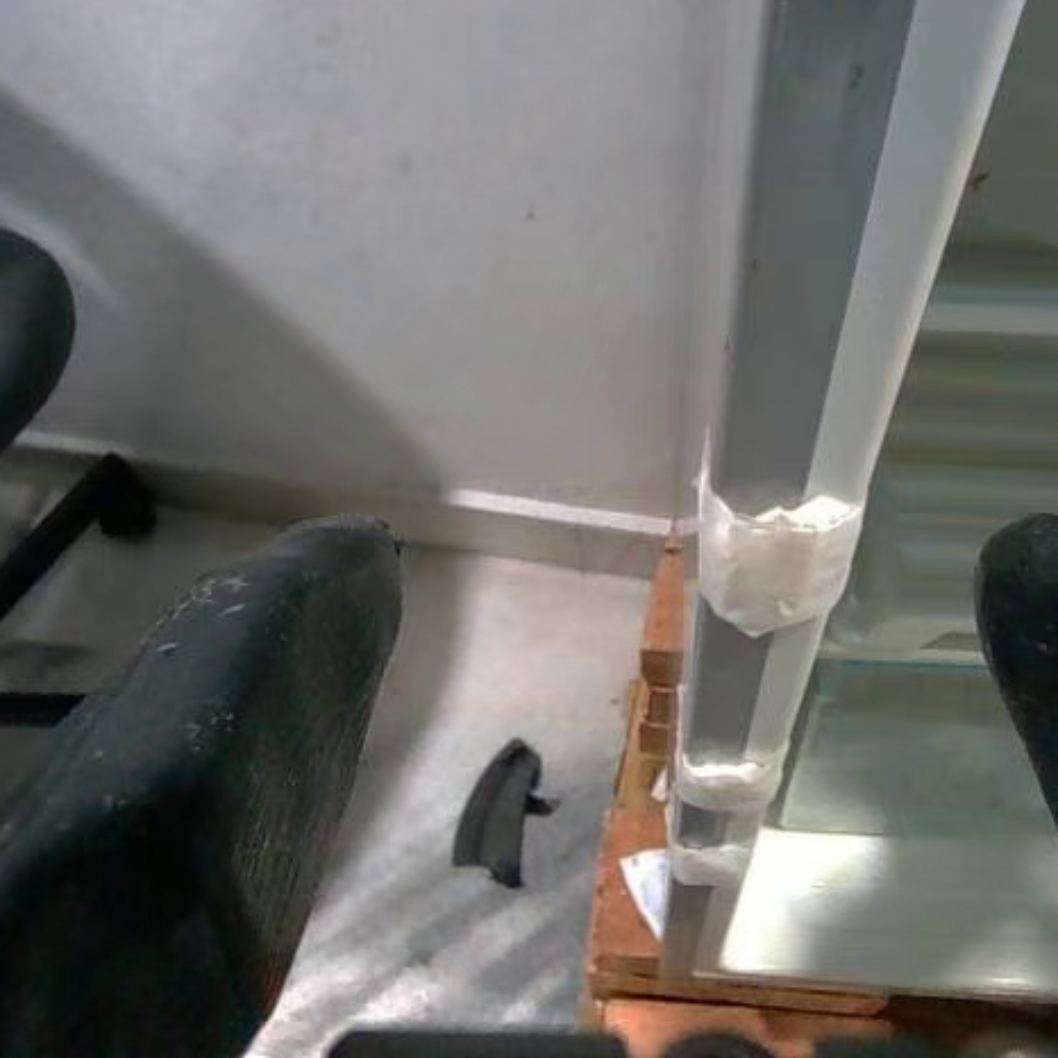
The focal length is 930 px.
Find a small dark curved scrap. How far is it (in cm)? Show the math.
Position in the image: (498, 807)
Edges: (482, 870), (533, 749)
Apparent span = √((533 - 482)² + (870 - 749)²) = 131 px
Real span ≈ 11.1 cm
Depth = focal length · real span / apparent span = 930 · 11.1 / 131 = 78.8 cm
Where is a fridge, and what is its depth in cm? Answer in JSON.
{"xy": [857, 264], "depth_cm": 13.7}
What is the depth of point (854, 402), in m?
0.160
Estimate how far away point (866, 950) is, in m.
0.520
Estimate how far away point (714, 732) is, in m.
0.263
